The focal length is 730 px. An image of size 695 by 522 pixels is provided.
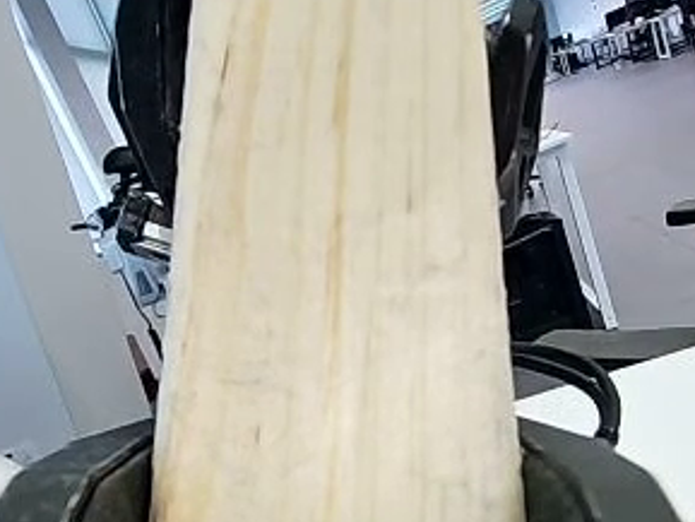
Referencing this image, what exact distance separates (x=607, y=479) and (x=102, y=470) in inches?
2.01

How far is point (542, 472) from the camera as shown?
0.244 feet

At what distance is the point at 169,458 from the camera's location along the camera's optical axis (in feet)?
0.258

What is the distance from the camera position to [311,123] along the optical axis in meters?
0.101

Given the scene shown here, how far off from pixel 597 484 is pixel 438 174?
45 millimetres

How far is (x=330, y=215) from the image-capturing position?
3.70 inches

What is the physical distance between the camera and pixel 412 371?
0.083 meters

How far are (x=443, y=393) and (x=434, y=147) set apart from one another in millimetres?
34

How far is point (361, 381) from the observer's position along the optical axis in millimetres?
83

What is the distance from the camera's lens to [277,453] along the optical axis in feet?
0.257

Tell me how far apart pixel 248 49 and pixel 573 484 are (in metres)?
0.072

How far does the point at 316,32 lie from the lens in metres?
0.108

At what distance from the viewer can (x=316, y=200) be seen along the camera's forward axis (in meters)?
0.095

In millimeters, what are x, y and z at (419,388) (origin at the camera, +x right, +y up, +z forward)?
(8, -15, 82)

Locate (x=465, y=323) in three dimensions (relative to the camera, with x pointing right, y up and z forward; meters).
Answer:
(0.014, -0.007, 0.086)

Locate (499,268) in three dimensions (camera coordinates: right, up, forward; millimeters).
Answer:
(19, -1, 91)
